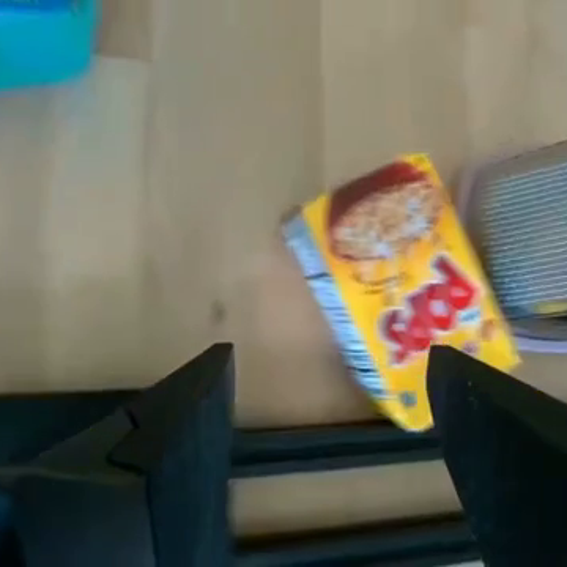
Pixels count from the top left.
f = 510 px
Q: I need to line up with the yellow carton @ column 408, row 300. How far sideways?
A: right by 4.7 centimetres
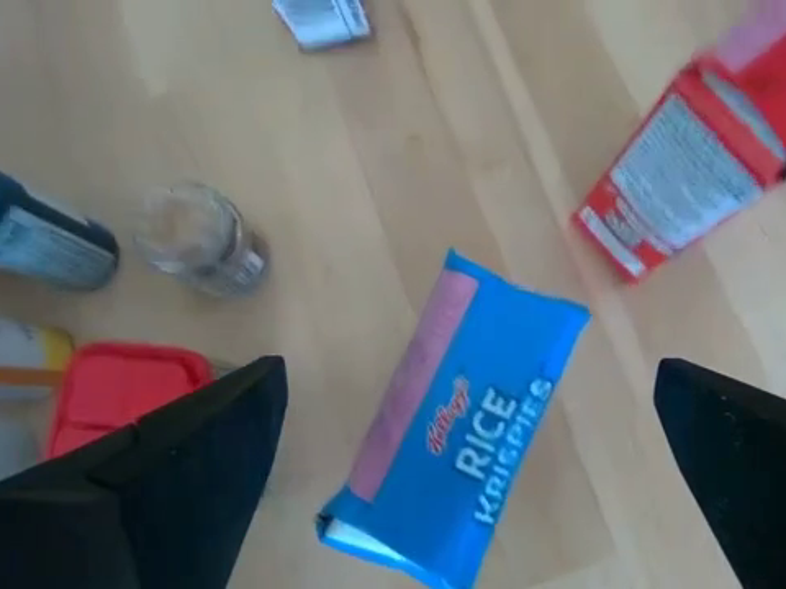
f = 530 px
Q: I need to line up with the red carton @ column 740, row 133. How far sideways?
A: right by 7.0 centimetres
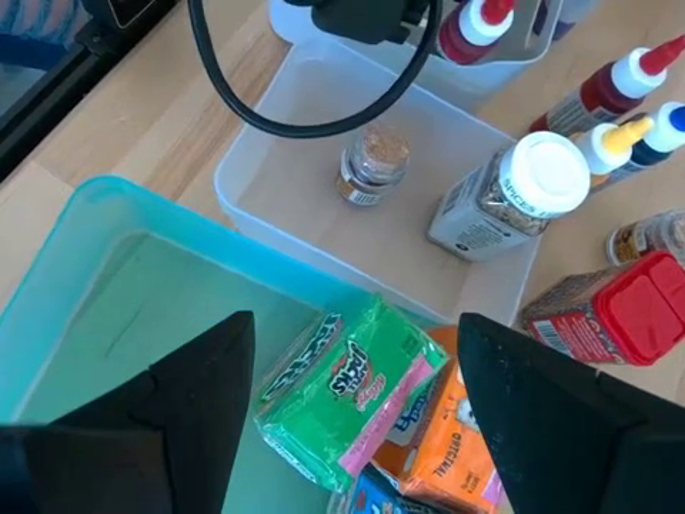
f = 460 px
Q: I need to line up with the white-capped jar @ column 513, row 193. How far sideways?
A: right by 9.0 centimetres
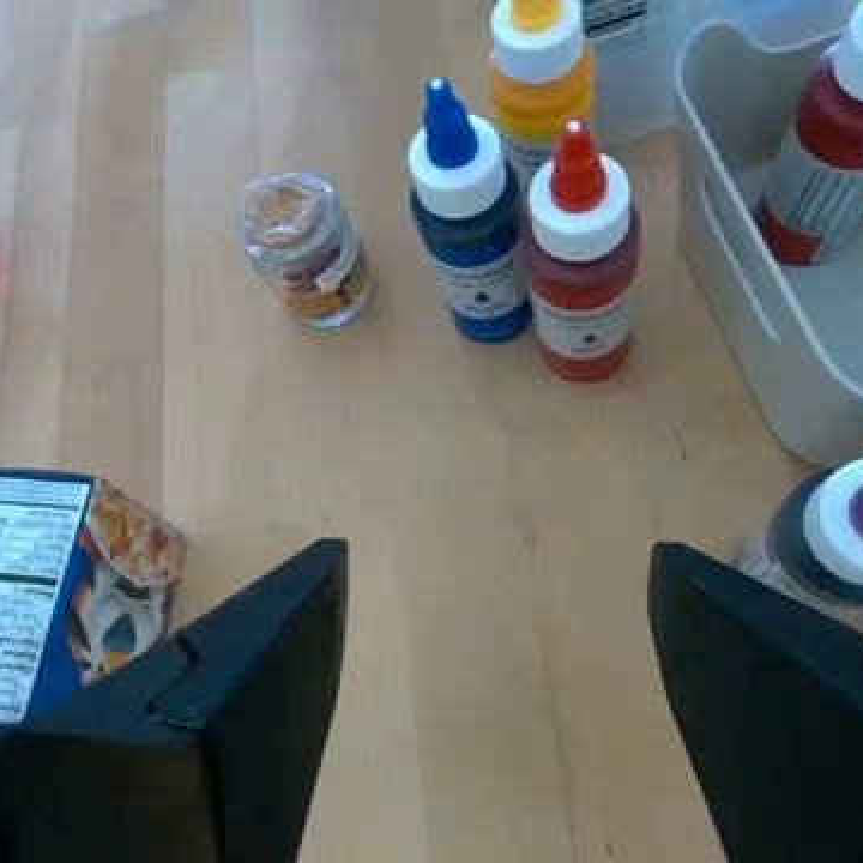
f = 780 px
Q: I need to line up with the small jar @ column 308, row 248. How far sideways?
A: left by 5.2 centimetres
